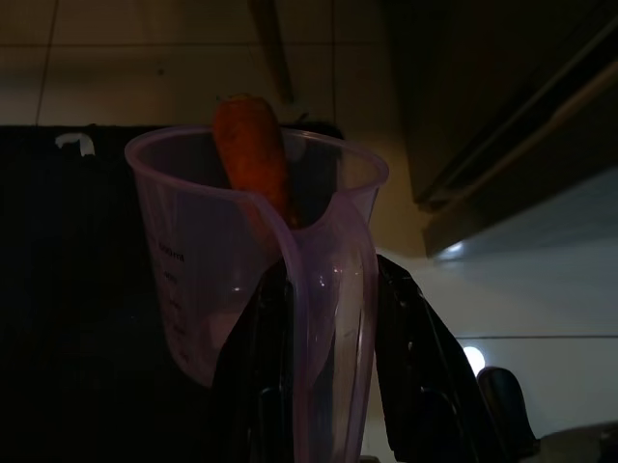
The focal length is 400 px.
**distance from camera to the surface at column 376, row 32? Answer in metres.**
Approx. 0.794 metres.

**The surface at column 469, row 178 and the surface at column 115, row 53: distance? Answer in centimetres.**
Approx. 74.6 centimetres.

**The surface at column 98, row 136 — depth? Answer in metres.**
Approx. 0.705 metres.

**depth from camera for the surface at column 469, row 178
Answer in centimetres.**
Approx. 50.1 centimetres.

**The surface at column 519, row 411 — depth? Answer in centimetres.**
Approx. 56.6 centimetres.

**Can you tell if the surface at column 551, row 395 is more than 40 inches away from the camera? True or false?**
False.

